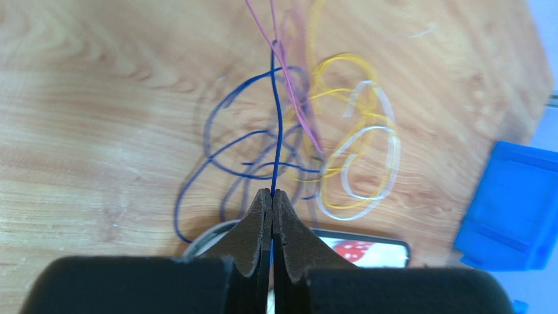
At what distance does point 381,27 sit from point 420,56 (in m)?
0.080

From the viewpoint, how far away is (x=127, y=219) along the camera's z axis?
0.211 metres

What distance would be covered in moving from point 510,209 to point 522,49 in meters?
0.266

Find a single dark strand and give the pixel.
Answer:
(280, 126)

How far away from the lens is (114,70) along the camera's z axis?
0.182 metres

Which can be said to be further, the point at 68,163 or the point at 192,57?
the point at 192,57

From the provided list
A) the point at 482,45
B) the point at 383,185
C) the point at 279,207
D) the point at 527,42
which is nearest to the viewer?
the point at 279,207

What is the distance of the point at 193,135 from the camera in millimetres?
223

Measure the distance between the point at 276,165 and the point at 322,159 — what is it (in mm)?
63

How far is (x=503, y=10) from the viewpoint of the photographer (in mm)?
455

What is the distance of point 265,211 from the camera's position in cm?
11.3

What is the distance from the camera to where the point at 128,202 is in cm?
20.8

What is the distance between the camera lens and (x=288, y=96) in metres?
0.264

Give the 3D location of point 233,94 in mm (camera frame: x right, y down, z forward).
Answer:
(-33, -45, 232)

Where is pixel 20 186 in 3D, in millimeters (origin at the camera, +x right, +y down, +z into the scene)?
(-139, 16, 170)

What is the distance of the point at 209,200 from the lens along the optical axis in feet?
0.807

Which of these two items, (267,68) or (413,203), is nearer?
(267,68)

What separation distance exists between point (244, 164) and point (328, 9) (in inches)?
5.65
